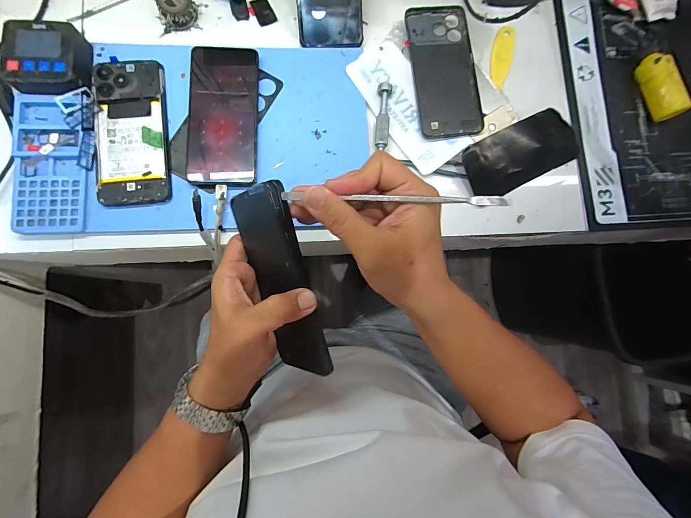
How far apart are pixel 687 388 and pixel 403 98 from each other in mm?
1351

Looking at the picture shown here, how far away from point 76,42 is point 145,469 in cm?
43.2

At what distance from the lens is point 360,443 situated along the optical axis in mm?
281

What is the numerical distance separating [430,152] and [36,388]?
58.6cm

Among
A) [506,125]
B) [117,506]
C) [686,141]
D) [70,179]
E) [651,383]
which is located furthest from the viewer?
[651,383]

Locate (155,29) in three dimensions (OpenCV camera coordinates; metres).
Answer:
(-0.227, -0.274, 0.394)

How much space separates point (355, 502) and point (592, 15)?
65.1cm

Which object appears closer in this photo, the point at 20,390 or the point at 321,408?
the point at 321,408

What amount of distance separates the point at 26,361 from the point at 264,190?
41.6 cm

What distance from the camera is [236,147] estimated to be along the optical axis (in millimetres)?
369

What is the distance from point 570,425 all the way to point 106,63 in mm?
622

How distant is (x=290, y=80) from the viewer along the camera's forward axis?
396 mm

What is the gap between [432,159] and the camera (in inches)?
15.70

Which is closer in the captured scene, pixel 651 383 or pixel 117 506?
pixel 117 506

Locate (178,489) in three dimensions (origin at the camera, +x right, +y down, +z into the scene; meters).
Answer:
(-0.147, 0.203, 0.290)

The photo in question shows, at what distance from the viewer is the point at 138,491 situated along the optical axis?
288mm

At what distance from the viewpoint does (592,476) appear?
264 millimetres

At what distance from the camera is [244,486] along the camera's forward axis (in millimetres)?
248

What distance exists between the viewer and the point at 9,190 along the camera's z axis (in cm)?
34.8

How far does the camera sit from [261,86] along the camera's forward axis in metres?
0.392

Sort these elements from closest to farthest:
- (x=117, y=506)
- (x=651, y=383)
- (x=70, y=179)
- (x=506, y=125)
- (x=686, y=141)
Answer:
(x=117, y=506)
(x=70, y=179)
(x=506, y=125)
(x=686, y=141)
(x=651, y=383)

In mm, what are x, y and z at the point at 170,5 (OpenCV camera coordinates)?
(-202, -291, 379)

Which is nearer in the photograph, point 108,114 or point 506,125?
point 108,114
